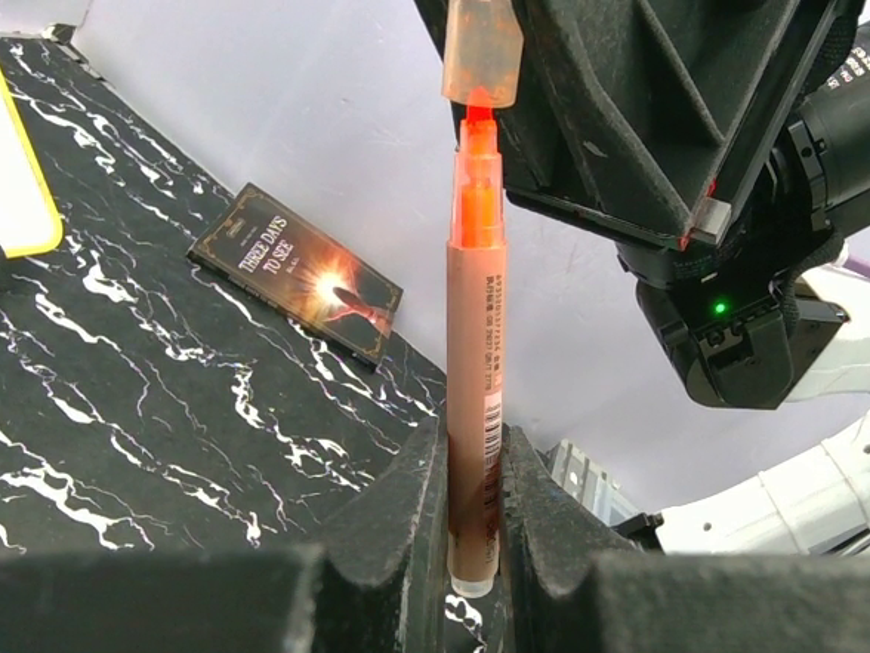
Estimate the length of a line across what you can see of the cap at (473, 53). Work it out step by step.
Real span ≈ 1.2 cm
Edge pixels: (444, 52), (520, 55)
Span in pixels = sqrt((520 - 444)^2 + (55 - 52)^2) = 76 px
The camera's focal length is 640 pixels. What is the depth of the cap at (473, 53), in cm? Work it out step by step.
Depth = focal length * real span / span in pixels = 640 * 1.2 / 76 = 10.1 cm
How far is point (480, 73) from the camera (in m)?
0.10
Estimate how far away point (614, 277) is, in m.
0.69
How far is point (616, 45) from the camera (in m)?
0.12
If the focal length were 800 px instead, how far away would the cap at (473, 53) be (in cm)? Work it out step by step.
Depth = focal length * real span / span in pixels = 800 * 1.2 / 76 = 12.6 cm
